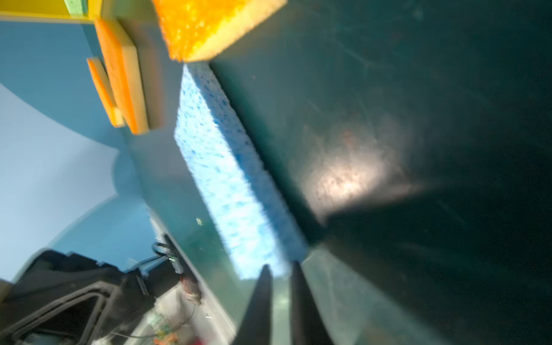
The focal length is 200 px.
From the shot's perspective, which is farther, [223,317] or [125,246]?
[125,246]

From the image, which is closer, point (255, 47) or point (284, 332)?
point (255, 47)

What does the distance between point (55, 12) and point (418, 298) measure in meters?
0.47

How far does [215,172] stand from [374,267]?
0.09 metres

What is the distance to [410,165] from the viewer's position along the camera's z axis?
0.06 metres

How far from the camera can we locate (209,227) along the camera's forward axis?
0.769 feet

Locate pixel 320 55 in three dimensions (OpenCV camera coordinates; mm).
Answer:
(15, -38, 68)

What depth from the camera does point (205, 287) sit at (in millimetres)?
380

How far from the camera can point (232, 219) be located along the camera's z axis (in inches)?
5.03

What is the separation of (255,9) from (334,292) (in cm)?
12.6

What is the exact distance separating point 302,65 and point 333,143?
0.03m

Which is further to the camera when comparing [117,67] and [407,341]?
[117,67]

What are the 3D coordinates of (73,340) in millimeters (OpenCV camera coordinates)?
(-148, 114, 160)

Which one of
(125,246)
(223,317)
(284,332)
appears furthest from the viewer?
(125,246)

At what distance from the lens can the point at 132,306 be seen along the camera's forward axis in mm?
396

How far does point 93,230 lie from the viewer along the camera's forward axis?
62.8 centimetres

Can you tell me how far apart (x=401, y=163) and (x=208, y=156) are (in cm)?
10.3

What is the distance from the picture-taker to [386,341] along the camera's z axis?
9.5 centimetres

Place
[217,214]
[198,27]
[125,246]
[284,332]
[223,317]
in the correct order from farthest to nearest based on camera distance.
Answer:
[125,246] → [223,317] → [284,332] → [217,214] → [198,27]

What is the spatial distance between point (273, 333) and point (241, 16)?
22.9cm

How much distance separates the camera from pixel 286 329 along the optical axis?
0.572 ft

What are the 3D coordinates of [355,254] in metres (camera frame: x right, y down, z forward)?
(0.034, 0.032, 0.090)

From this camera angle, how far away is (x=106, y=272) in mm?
146
